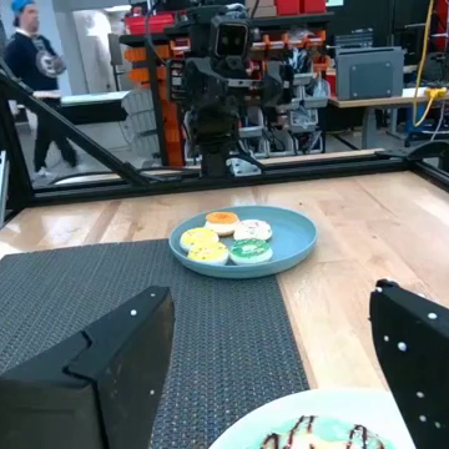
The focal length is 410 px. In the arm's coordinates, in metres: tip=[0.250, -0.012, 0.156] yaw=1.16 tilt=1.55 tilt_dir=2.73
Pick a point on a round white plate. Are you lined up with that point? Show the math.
Round white plate: at (364, 407)
Spot straight below the gripper: below the image
Error right in the image ≈ 0.057 m
Error up in the image ≈ 0.095 m
Image right, in the arm's axes = (cos(yaw), sin(yaw)) = (cos(1.16), sin(1.16)) = (0.399, 0.917)
Image up, in the arm's axes = (-sin(yaw), cos(yaw)) = (-0.917, 0.399)
Move = error right * image right + error up * image up = 0.057 * (0.399, 0.917) + 0.095 * (-0.917, 0.399) = (-0.064, 0.090) m
New position = tip + move = (0.250, -0.012) + (-0.064, 0.090) = (0.186, 0.078) m
Length of the move = sqrt((-0.064)^2 + 0.090^2) = 0.110 m
Lined up (within 0.02 m)? 0.110 >= 0.02, so no
